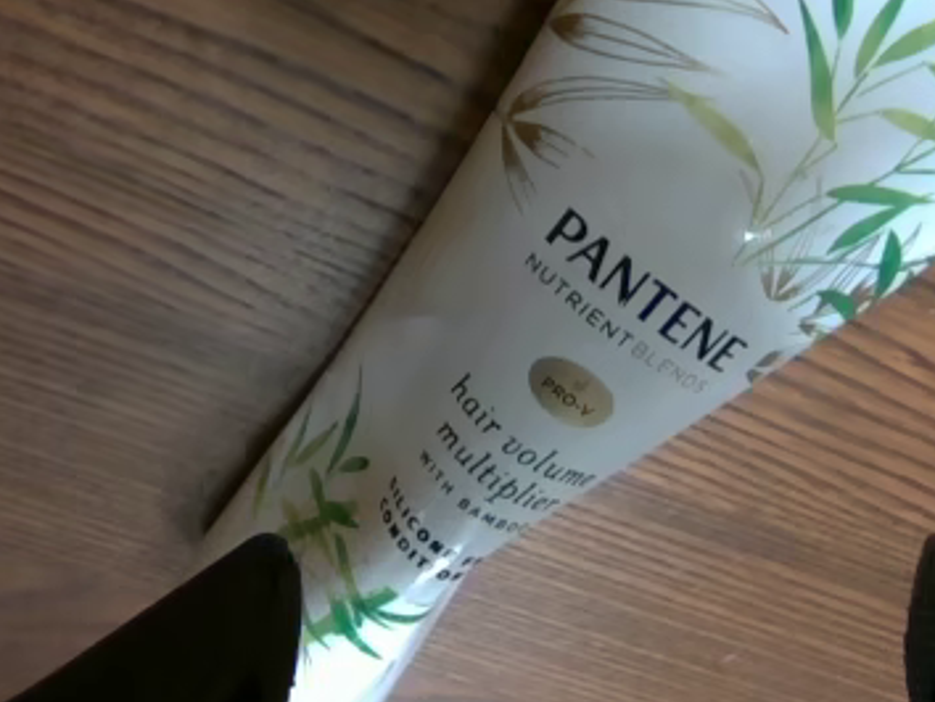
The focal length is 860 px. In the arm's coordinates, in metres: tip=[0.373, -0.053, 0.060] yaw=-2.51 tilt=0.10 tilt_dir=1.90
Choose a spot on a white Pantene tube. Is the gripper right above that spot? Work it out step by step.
White Pantene tube: at (843, 48)
Spot straight below the gripper: (585, 424)
Offset right in the image ≈ 0.031 m
Offset up in the image ≈ 0.046 m
Image right, in the arm's axes = (cos(yaw), sin(yaw)) = (cos(-2.51), sin(-2.51)) = (-0.807, -0.590)
Image up, in the arm's axes = (-sin(yaw), cos(yaw)) = (0.590, -0.807)
Move = offset right × image right + offset up × image up = 0.031 × (-0.807, -0.590) + 0.046 × (0.590, -0.807) = (0.002, -0.055) m
Goal = tip + move = (0.373, -0.053) + (0.002, -0.055) = (0.375, -0.108) m
Length of the move = √(0.002² + (-0.055)²) = 0.055 m
Lined up (within 0.02 m)? 0.055 ≥ 0.02, so no
